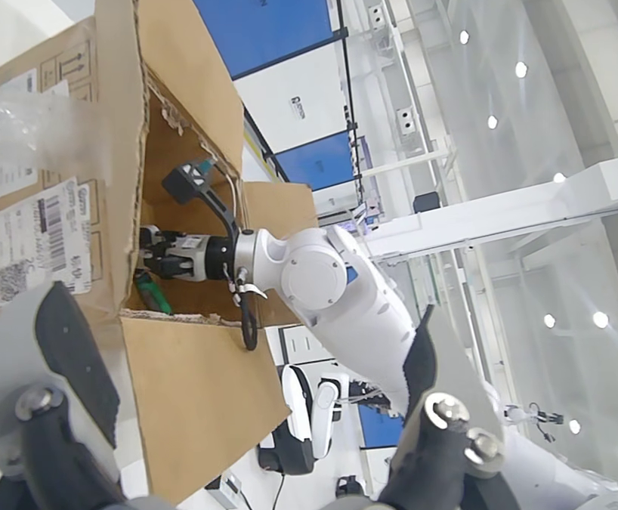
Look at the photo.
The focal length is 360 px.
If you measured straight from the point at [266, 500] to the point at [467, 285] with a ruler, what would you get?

around 543 centimetres

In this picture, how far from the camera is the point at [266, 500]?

around 231 centimetres

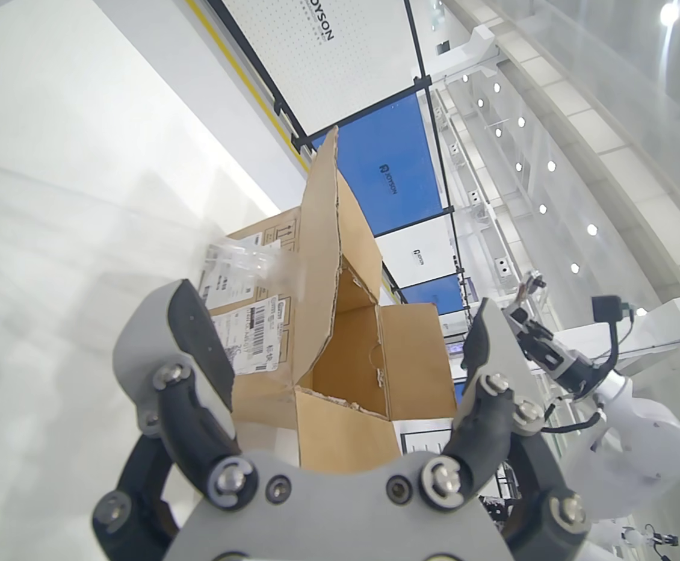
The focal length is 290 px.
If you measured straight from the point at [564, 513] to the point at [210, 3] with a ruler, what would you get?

around 252 centimetres

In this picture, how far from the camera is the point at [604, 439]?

around 36 centimetres

